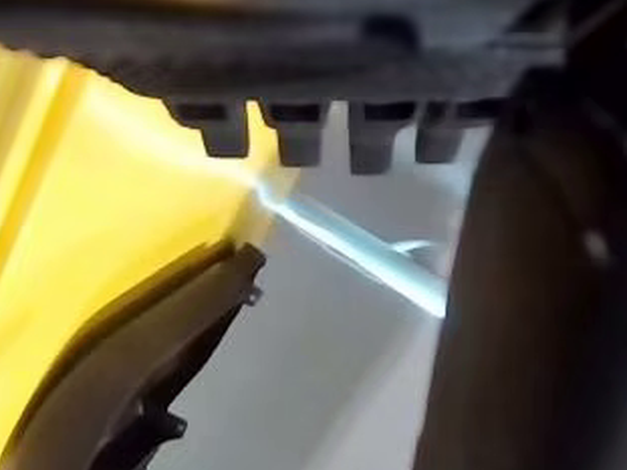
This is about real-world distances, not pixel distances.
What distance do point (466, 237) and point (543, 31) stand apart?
0.070 feet

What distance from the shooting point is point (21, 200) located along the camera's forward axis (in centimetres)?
18.1

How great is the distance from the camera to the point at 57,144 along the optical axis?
0.569ft

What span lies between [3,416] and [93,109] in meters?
0.171

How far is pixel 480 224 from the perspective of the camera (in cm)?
5.8

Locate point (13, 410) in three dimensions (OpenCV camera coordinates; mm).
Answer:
(-139, 82, 281)

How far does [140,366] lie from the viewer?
0.312m

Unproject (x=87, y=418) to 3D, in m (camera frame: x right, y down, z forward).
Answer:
(-0.112, 0.092, 0.302)

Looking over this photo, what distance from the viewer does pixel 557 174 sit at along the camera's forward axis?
0.161 ft

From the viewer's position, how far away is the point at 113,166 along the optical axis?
0.718 feet

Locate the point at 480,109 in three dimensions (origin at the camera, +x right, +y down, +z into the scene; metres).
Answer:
(0.025, -0.019, 0.090)

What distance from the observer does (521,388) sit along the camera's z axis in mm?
52

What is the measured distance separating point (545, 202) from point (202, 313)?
33.9 centimetres

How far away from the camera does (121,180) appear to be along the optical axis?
0.233 meters

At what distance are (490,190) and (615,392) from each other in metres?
0.021

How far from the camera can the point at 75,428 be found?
11.83 inches

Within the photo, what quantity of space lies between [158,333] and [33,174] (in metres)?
0.165

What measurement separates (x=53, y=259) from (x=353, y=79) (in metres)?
0.187
